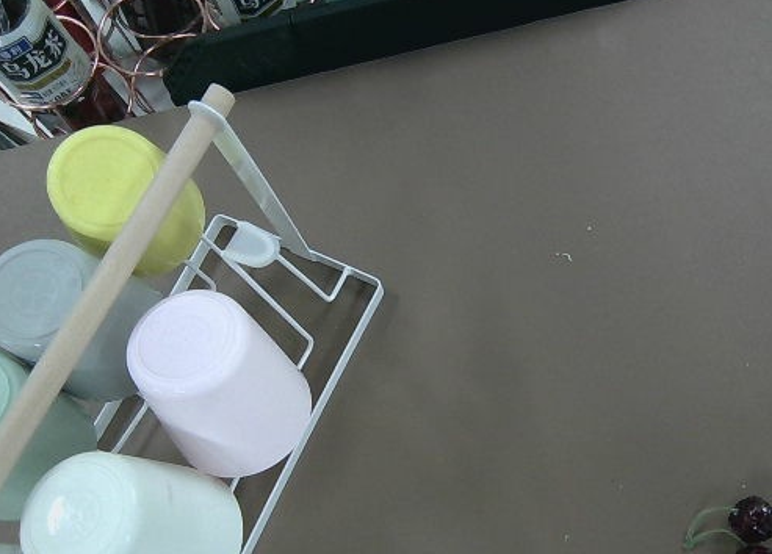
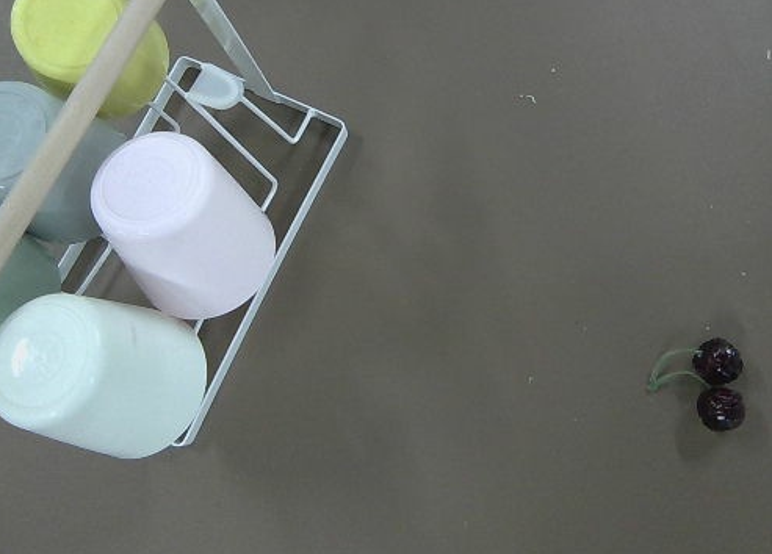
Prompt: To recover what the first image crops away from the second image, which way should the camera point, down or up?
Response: Down

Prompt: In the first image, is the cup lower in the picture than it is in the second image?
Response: Yes

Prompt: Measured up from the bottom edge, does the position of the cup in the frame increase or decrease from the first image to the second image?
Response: Increase

